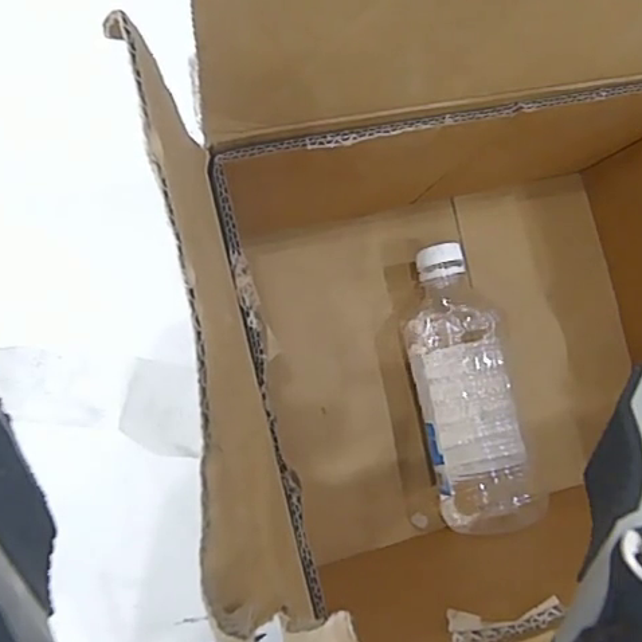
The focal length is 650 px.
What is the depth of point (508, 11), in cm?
25.2
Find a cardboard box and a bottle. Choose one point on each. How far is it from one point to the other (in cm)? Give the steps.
Cardboard box: at (508, 24), depth ≈ 25.8 cm
Bottle: at (478, 458), depth ≈ 39.9 cm
Difference across the image ≈ 20.3 cm
Depth difference = 39.9 - 25.8 = 14.1 cm
Straight-line distance = sqrt(difference across the image^2 + depth difference^2) = sqrt(20.3^2 + 14.1^2) = 24.7 cm
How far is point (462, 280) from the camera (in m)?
0.46
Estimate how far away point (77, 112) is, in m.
0.41
